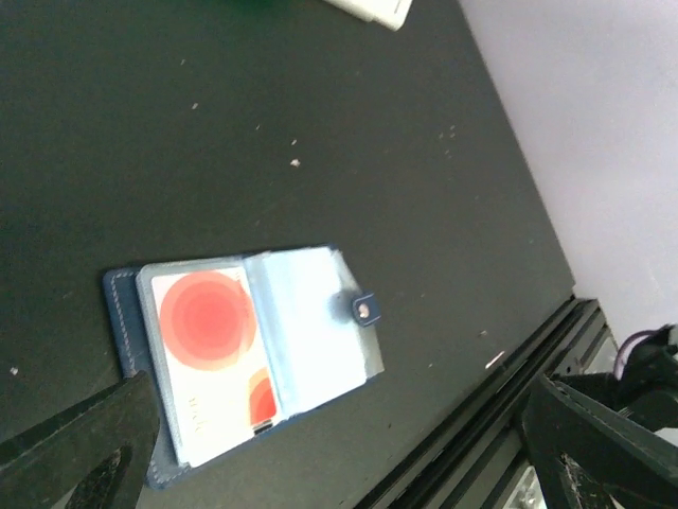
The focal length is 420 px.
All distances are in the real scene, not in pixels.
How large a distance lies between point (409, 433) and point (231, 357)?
6.28 inches

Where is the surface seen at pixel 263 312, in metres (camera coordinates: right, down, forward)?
(-0.045, 0.032, 0.244)

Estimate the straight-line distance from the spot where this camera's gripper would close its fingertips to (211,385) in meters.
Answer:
0.134

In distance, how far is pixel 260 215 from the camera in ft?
0.899

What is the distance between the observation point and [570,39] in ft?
2.165

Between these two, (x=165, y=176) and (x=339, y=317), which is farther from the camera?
(x=339, y=317)

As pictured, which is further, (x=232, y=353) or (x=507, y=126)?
(x=507, y=126)

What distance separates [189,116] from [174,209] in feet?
0.218

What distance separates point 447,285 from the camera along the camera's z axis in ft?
1.318

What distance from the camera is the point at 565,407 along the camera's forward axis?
79 millimetres

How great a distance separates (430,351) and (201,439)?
0.212 meters

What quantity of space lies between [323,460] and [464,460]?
0.151m

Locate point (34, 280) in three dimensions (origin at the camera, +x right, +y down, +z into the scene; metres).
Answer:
(-0.133, 0.010, 0.179)

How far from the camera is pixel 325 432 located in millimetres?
258

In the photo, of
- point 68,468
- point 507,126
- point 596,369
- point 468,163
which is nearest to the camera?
point 68,468

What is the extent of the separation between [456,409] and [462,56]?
0.508 meters

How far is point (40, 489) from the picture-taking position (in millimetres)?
60

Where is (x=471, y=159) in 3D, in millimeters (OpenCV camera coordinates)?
(167, -125, 526)

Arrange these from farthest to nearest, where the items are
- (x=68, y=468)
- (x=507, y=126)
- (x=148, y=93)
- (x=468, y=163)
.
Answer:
(x=507, y=126), (x=468, y=163), (x=148, y=93), (x=68, y=468)

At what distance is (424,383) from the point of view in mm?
336

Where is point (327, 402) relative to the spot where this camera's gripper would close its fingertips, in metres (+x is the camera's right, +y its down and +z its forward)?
(-0.008, 0.059, 0.170)

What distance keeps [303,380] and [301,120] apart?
7.85 inches

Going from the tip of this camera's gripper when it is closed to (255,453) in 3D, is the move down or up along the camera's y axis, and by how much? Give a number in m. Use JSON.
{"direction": "down", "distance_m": 0.073}

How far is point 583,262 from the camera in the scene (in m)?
0.708

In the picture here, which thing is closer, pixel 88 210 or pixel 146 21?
pixel 88 210

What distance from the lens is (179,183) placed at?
24.1 cm

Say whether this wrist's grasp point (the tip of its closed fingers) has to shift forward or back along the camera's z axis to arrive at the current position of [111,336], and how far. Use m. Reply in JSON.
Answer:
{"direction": "forward", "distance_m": 0.098}
